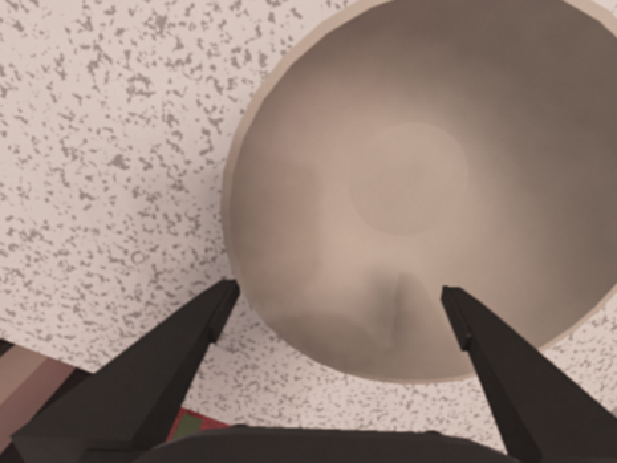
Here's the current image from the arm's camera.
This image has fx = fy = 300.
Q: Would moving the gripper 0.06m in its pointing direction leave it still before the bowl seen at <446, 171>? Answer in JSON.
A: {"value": false}
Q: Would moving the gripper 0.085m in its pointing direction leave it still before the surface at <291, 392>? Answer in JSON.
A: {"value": false}
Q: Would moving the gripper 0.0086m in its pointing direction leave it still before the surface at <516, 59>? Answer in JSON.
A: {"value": true}
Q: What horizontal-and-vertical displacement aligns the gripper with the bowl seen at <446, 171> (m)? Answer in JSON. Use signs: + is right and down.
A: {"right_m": 0.053, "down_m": -0.036}
